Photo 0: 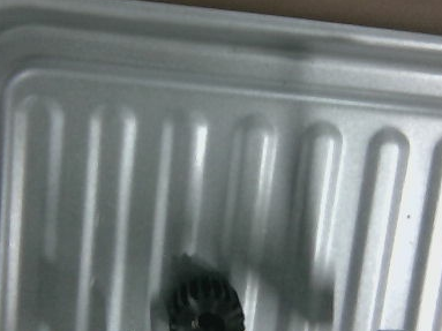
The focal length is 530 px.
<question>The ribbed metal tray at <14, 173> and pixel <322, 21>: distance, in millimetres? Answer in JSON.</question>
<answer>{"result_mm": 97}</answer>
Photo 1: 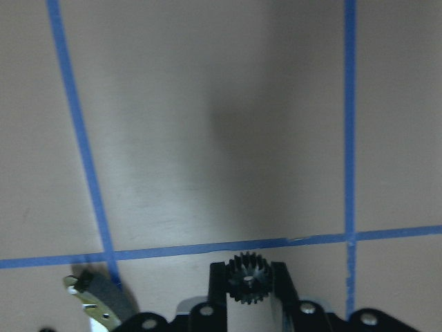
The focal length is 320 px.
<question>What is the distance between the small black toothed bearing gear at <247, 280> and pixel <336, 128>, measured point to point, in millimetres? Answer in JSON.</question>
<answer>{"result_mm": 182}</answer>
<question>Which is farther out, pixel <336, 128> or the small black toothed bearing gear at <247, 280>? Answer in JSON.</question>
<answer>{"result": "pixel <336, 128>"}</answer>
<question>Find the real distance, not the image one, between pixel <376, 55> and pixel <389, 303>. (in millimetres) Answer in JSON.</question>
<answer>{"result_mm": 255}</answer>
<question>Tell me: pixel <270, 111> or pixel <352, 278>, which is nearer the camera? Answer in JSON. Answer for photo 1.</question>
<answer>{"result": "pixel <270, 111>"}</answer>
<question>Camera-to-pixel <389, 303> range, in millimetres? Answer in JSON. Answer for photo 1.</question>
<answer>{"result_mm": 340}</answer>
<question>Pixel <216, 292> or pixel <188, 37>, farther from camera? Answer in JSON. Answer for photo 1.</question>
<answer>{"result": "pixel <188, 37>"}</answer>
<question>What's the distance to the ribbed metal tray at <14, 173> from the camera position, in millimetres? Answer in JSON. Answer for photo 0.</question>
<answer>{"result_mm": 149}</answer>
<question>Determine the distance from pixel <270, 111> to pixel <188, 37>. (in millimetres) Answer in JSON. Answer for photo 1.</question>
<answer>{"result_mm": 91}</answer>
